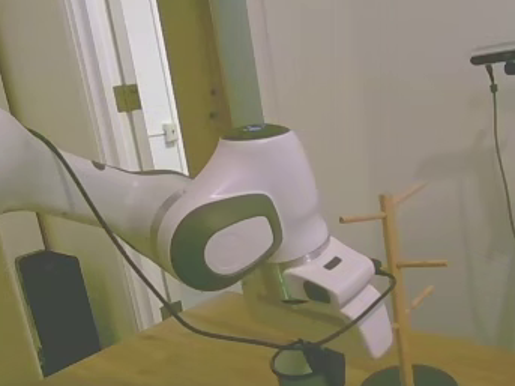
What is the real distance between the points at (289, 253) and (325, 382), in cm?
20.1
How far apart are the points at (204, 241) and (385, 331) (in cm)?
21.2
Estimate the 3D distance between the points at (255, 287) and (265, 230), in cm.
16.2
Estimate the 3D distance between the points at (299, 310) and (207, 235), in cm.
18.3
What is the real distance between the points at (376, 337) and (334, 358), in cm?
9.7
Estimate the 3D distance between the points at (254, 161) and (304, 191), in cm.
6.0
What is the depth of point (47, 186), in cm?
53.6
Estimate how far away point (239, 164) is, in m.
0.544
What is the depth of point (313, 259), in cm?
59.7
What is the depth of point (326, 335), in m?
0.640
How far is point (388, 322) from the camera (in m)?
0.607
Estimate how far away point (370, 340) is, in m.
0.589
